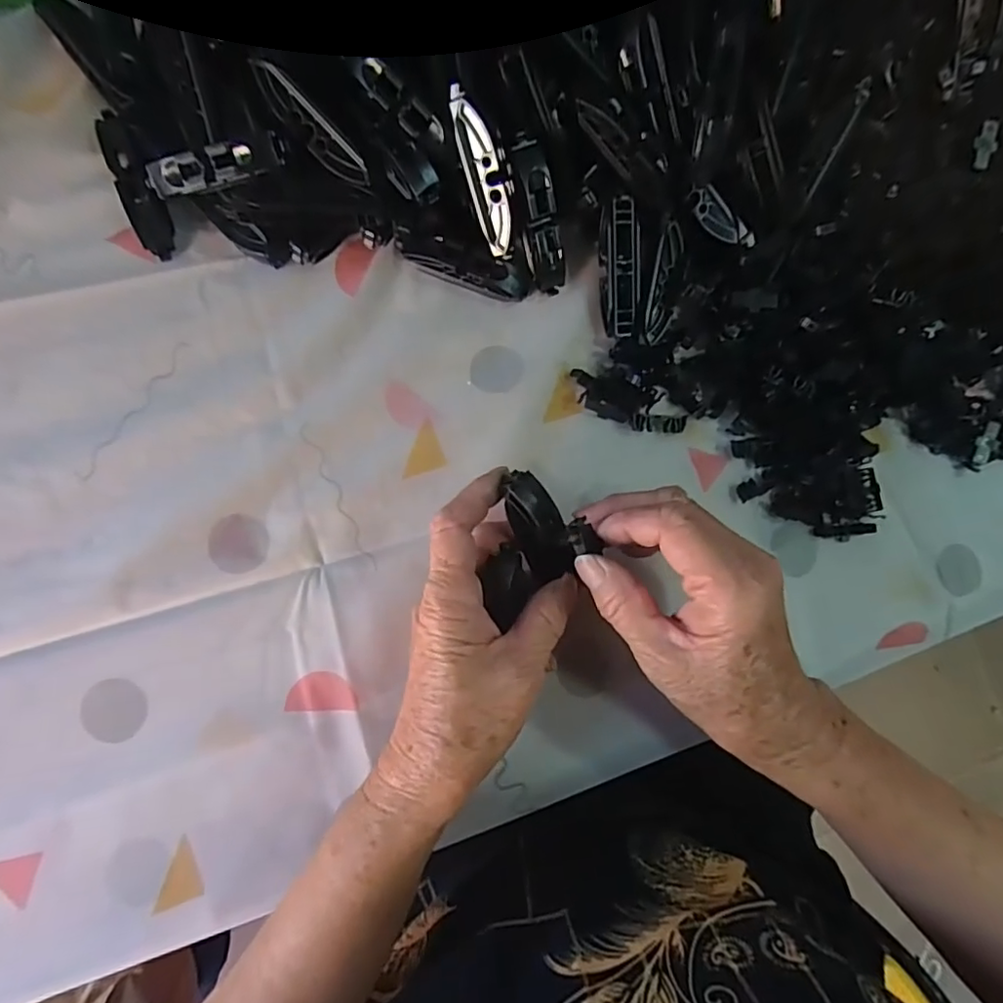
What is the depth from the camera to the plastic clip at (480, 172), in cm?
29.8
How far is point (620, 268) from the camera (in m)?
0.324
